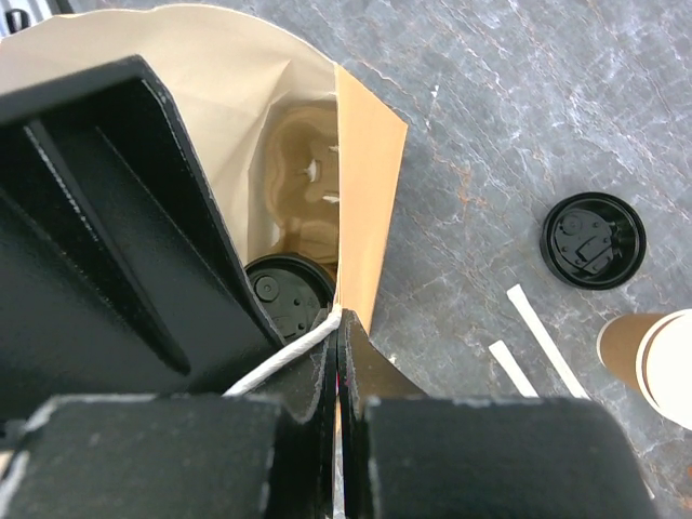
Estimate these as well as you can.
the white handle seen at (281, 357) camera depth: 10 cm
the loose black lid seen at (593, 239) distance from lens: 40 cm
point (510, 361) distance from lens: 41 cm
